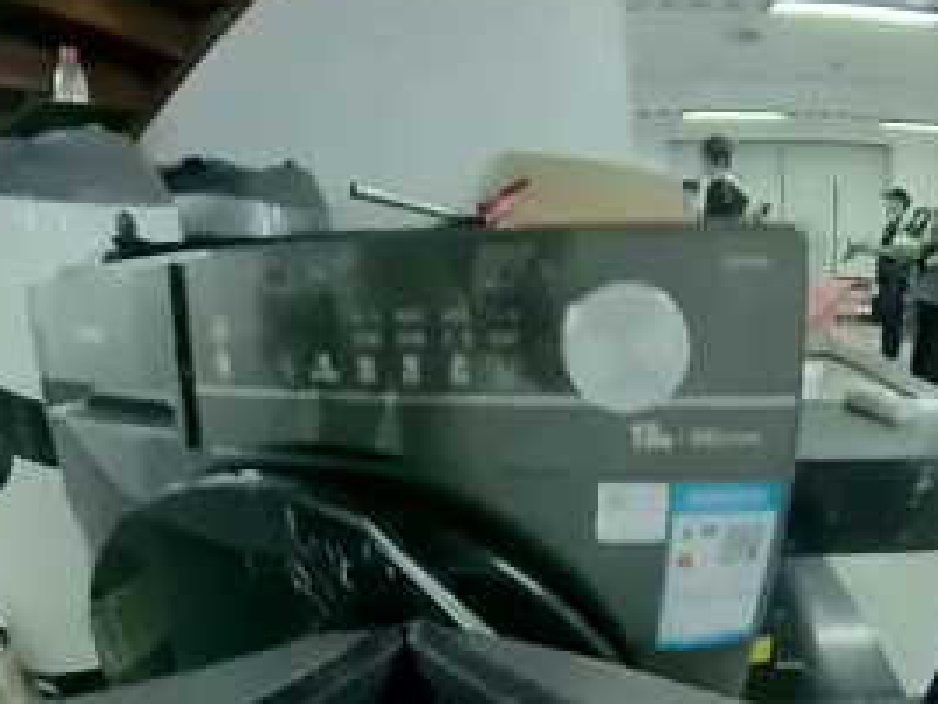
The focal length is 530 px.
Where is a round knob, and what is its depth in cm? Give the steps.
Position in the image: (617, 344)
Edge pixels: (624, 281), (624, 411)
Span in pixels = 411 - 281 = 130 px
Actual span ~ 6.6 cm
Distance from the camera = focal length * actual span / span in pixels = 530 * 6.6 / 130 = 26.9 cm
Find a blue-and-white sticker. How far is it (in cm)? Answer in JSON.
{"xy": [708, 555], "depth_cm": 27.7}
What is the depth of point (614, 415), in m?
0.28
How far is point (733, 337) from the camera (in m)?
0.26
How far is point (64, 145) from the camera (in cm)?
69.0
